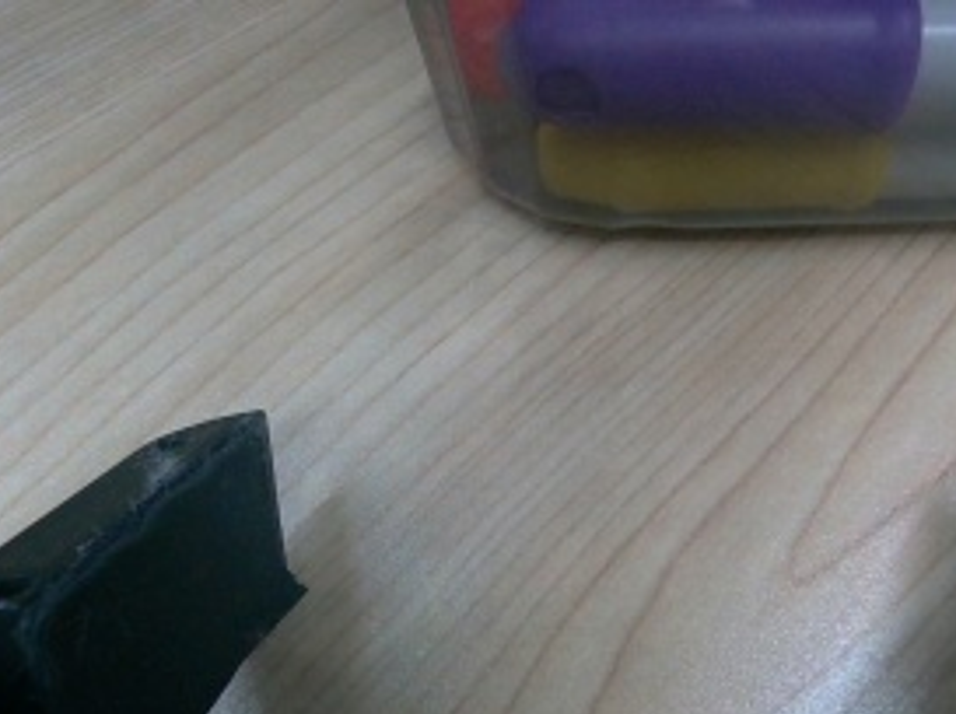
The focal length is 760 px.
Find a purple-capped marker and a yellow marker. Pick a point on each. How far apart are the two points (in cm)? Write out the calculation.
Purple-capped marker: pixel (621, 61), depth ≈ 8.6 cm
Yellow marker: pixel (628, 169), depth ≈ 10.5 cm
Gap in the image plane ≈ 0.6 cm
Depth gap = 10.5 - 8.6 = 1.9 cm
Total distance = sqrt(gap in the image plane^2 + depth gap^2) = sqrt(0.6^2 + 1.9^2) = 2.0 cm
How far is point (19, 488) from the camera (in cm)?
10.2
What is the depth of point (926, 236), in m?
0.121
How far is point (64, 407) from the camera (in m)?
0.106
